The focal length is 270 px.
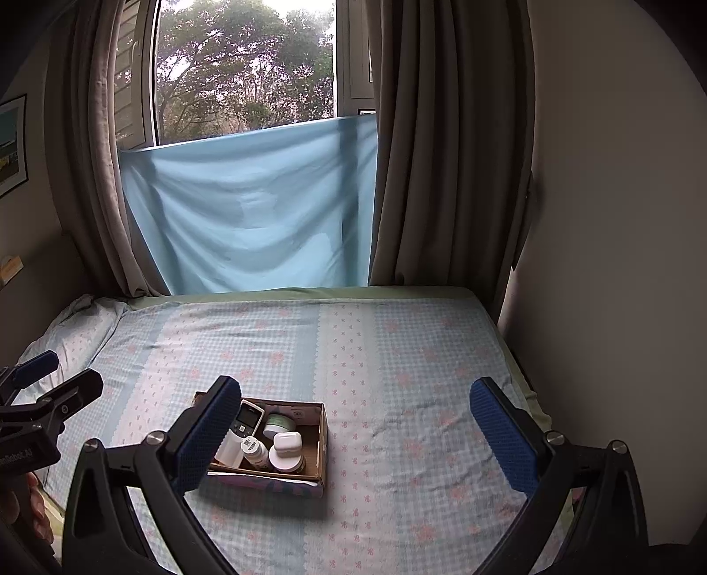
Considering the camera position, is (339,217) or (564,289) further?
(339,217)

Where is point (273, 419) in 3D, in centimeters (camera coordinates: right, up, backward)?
(-17.5, -25.4, -52.8)

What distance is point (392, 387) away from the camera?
657 mm

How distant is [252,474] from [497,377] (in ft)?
2.111

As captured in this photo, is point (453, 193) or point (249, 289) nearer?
point (453, 193)

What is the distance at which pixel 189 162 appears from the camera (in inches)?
34.38

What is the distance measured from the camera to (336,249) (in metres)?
1.158

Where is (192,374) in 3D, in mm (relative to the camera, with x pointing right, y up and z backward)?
(-480, -217, -678)

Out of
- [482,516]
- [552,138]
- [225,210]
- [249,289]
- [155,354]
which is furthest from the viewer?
[249,289]

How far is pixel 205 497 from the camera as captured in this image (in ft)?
1.318

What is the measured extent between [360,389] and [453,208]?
66.9 centimetres

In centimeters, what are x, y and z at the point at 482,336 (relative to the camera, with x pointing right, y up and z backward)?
(40.0, -10.9, -77.4)

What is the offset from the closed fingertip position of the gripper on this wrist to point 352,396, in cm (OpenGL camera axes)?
(-0.7, -19.8, -51.1)

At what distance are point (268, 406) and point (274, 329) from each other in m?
0.336

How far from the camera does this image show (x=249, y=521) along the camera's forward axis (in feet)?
1.239

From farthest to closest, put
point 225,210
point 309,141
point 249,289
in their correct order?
point 249,289 → point 225,210 → point 309,141

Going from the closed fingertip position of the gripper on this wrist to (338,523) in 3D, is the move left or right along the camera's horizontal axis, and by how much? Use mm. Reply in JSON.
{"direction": "left", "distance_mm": 32}

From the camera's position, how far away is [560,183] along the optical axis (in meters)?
0.585

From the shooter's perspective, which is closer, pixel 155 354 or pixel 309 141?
pixel 155 354

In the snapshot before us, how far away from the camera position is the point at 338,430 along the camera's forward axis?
56.9cm

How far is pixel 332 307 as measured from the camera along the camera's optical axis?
90.7 cm

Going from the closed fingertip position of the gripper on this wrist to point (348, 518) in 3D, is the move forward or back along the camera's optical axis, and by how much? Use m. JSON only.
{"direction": "forward", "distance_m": 0.271}

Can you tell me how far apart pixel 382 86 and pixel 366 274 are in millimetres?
818

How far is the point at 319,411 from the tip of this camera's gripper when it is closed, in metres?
0.462

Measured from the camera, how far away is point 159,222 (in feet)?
3.316

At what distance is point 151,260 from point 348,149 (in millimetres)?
1093

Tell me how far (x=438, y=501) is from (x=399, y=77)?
107.6 cm
